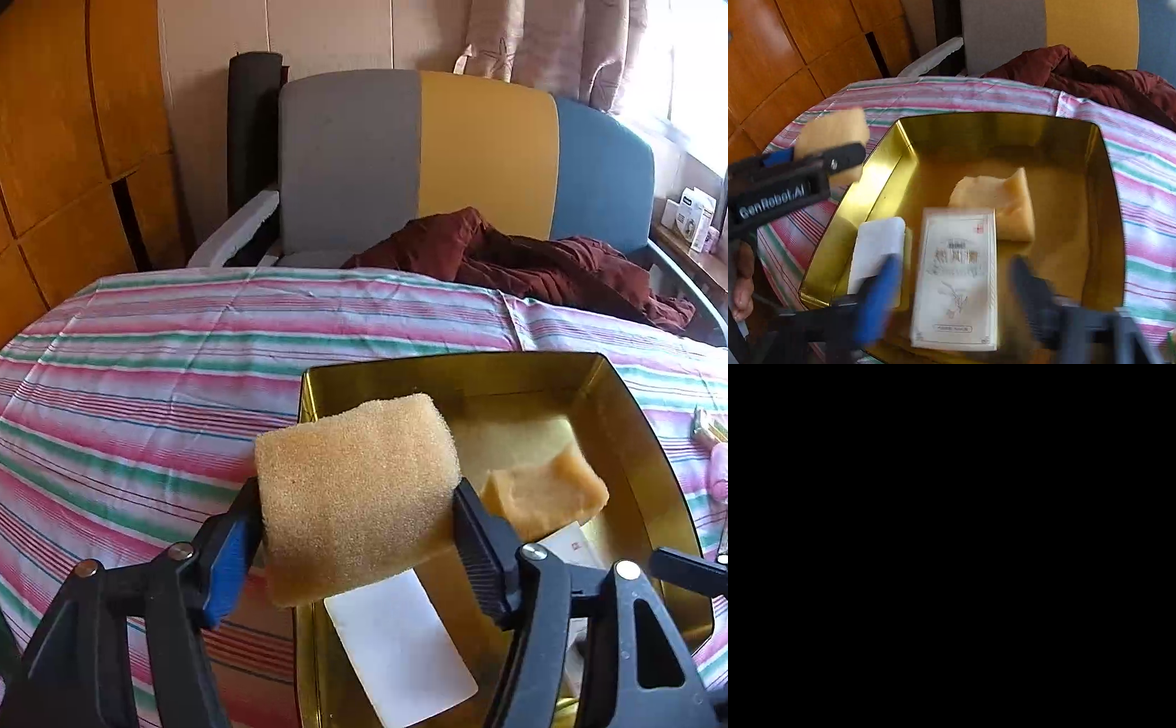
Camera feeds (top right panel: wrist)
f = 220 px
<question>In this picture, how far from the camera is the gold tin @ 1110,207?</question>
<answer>6.2 inches</answer>
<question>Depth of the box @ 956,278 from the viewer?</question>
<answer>5.4 inches</answer>
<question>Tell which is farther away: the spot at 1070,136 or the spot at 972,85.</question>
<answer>the spot at 972,85</answer>
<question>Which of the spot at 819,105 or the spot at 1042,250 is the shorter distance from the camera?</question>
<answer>the spot at 1042,250</answer>
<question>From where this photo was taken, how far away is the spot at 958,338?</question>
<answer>4.3 inches</answer>
